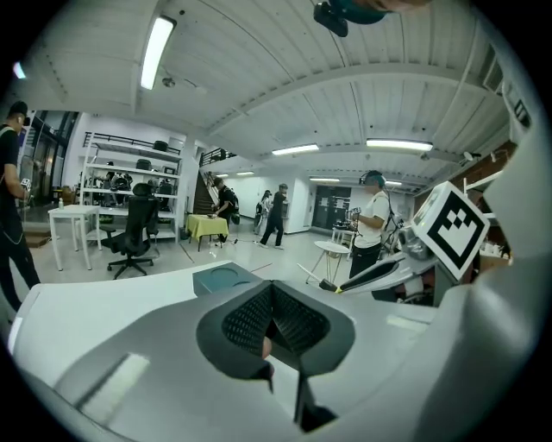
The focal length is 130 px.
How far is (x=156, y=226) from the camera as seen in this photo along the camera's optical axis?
167.9 centimetres

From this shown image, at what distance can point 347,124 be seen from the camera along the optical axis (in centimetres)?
203.0

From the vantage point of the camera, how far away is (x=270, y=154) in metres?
4.296

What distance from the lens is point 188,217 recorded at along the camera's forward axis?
8.435 ft

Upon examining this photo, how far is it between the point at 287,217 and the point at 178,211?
3.754 meters

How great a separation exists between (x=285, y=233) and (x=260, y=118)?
4.045 meters

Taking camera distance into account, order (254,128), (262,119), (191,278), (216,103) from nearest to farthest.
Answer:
1. (191,278)
2. (216,103)
3. (262,119)
4. (254,128)

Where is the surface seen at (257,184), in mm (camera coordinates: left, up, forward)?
(673, 1566, 5820)

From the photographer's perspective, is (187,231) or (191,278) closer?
(191,278)

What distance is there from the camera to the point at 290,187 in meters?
5.068

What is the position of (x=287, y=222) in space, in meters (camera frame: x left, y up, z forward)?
(-0.618, -0.154, 5.151)

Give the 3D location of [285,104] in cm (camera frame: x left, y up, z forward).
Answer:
(-23.0, 202.3, 187.3)

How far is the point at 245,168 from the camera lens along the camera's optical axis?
5.786m

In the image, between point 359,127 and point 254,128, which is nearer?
point 359,127

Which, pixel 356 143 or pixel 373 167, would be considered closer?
pixel 356 143

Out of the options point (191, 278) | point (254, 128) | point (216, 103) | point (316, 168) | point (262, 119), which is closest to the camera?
point (191, 278)

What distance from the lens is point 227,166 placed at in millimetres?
5714

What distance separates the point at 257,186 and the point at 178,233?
3963 millimetres

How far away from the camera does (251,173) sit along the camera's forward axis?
5963mm

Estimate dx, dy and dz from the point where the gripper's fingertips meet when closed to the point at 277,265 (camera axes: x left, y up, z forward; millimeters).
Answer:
(-91, -853, 2303)

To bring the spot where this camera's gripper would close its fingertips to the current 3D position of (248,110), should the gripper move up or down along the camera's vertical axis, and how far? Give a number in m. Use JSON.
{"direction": "up", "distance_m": 1.963}

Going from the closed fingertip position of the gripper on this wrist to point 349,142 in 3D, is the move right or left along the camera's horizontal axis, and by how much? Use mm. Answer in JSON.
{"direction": "right", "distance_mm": 1859}

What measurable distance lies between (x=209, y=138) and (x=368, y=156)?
4.483 m

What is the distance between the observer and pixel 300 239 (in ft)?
15.617

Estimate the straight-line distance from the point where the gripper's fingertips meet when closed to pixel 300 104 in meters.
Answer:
2.679

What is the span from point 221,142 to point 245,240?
2950mm

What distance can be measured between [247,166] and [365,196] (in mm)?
5497
